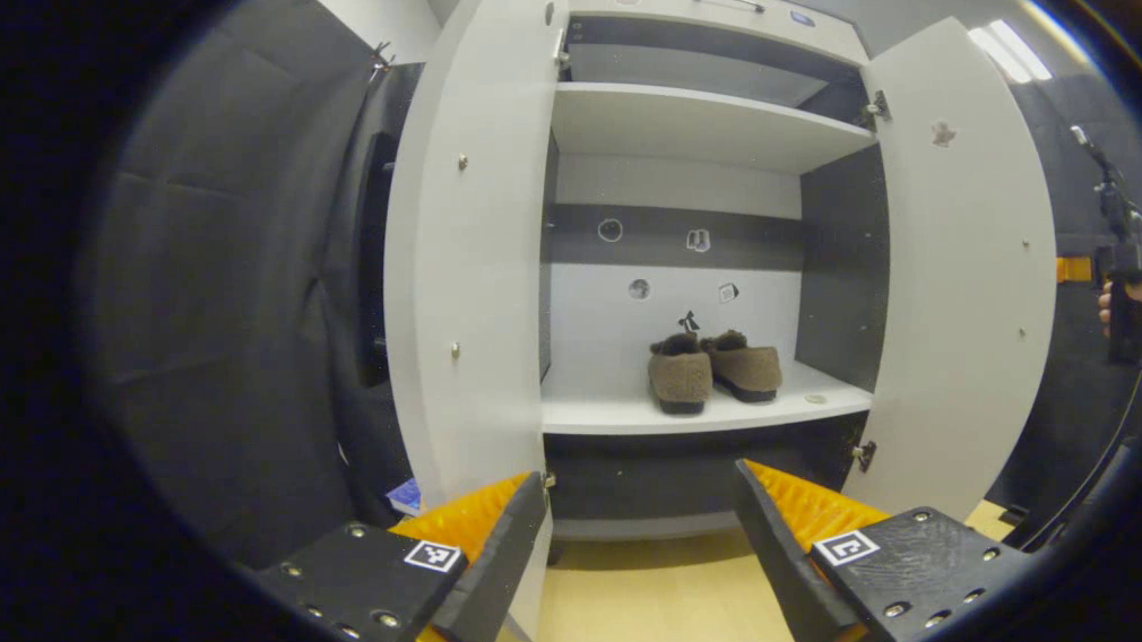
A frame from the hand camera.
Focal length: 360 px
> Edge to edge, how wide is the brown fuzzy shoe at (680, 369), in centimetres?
8.1
